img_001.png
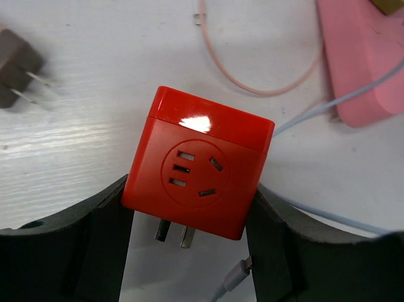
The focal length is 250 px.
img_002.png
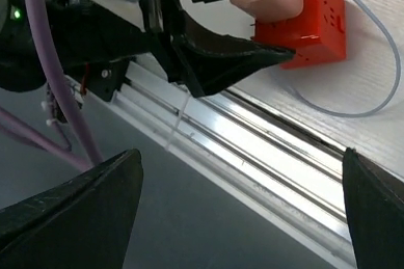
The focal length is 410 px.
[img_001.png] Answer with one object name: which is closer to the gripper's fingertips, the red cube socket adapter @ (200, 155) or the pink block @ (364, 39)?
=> the red cube socket adapter
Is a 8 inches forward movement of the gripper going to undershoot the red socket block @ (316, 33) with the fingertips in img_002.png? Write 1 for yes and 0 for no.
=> 0
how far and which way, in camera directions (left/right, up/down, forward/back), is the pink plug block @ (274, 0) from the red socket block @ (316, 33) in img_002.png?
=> 1.3 inches to the left, 0.8 inches up and 0.6 inches back
